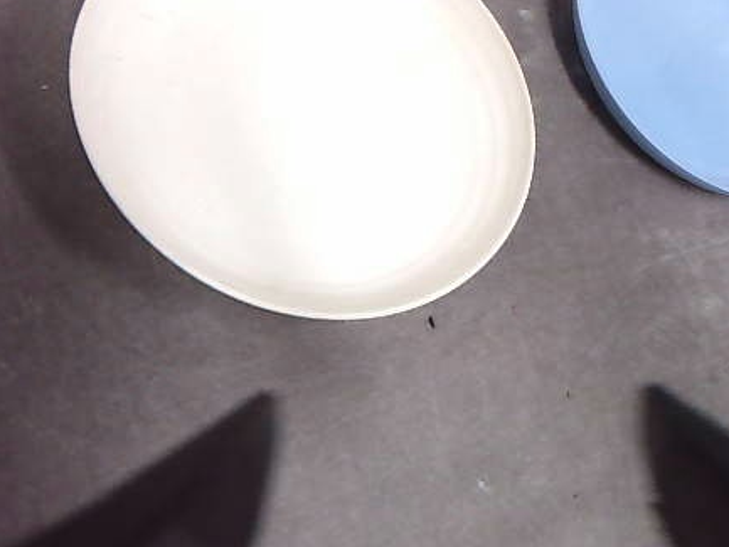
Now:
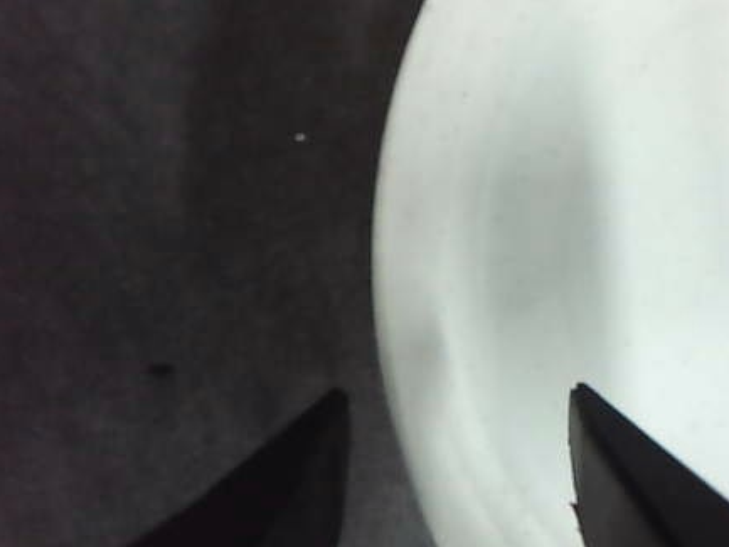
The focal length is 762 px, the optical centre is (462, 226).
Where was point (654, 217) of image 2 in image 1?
[231, 106]
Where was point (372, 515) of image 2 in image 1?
[106, 245]
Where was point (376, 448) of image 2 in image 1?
[104, 215]
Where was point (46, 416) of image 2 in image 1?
out of view
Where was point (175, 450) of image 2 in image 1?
out of view
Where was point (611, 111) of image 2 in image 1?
[200, 63]
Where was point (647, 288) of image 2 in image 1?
[234, 136]
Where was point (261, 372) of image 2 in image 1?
[39, 185]
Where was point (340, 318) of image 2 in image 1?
[76, 160]
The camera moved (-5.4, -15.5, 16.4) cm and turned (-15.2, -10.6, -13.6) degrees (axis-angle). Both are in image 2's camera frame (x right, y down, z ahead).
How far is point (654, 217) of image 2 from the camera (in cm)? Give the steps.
Match in image 1: (231, 106)
Lens distortion: small
Without the rotation = (231, 106) rotated by (15.2, 10.6, 13.6) degrees = (425, -144)
Shift in y = -144 - 217 = -361 px
Pixels from centre = -144 - 226 = -370 px
Depth = (focal length * move down - pixels from centre * move ahead) / shift = (762 * (-15.5) - (-370) * 16.4) / (-361) = (-11811 - (-6068)) / (-361) = -5743 / (-361) = 15.9 cm
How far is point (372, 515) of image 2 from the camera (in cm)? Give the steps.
Match in image 1: (106, 245)
Lens distortion: small
Without the rotation = (106, 245) rotated by (15.2, 10.6, 13.6) degrees = (283, -21)
Shift in y = -21 - 515 = -536 px
Pixels from centre = -21 - 226 = -247 px
Depth = (focal length * move down - pixels from centre * move ahead) / shift = (762 * (-15.5) - (-247) * 16.4) / (-536) = (-11811 - (-4050.8)) / (-536) = -7760.2 / (-536) = 14.5 cm
